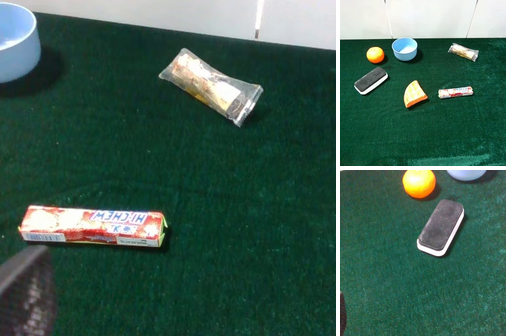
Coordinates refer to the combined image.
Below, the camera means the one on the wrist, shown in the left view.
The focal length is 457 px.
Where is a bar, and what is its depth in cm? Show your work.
Location: (92, 225)
Edge pixels: (21, 222), (165, 230)
Size in pixels = √((165 - 21)² + (230 - 222)²) = 144 px
True size ≈ 13.0 cm
Depth = focal length · true size / size in pixels = 457 · 13.0 / 144 = 41.3 cm
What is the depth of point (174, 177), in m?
0.485
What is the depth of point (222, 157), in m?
0.509
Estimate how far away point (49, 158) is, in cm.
49.5
